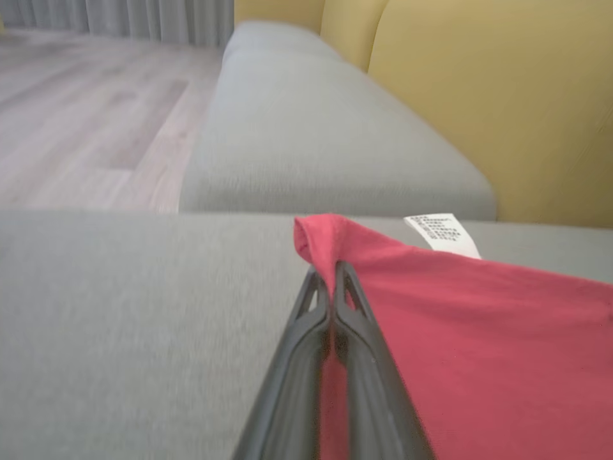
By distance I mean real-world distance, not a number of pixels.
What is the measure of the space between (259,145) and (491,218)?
1.469 feet

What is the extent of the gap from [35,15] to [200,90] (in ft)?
7.513

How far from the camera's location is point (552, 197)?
1.697ft

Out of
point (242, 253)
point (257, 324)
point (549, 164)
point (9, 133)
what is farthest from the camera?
point (9, 133)

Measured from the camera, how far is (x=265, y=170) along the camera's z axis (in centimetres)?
47.9

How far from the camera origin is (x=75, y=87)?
1.714 meters

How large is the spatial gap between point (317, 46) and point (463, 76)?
1.128m

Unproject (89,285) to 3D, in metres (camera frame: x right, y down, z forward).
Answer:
(-0.156, 0.040, 0.231)

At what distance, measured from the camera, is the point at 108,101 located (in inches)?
63.29

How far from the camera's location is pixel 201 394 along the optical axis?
17.1 cm

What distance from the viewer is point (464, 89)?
730mm

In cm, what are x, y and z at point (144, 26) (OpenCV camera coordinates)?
(-150.9, -190.2, 303.1)

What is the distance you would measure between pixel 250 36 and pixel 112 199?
1127 mm

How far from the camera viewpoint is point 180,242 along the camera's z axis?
0.284 meters

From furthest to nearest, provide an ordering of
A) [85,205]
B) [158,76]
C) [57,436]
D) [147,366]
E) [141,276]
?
[158,76] > [85,205] > [141,276] > [147,366] > [57,436]

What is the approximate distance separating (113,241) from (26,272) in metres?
0.061

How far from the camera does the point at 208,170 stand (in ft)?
1.579

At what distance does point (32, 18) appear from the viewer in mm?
2880

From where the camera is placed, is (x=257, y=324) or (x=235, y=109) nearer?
(x=257, y=324)

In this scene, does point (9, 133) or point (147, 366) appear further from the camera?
point (9, 133)

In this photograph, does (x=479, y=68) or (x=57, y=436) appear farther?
(x=479, y=68)

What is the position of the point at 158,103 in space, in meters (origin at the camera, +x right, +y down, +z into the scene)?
(-0.756, -0.650, 1.670)

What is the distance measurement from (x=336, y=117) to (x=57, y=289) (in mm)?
546
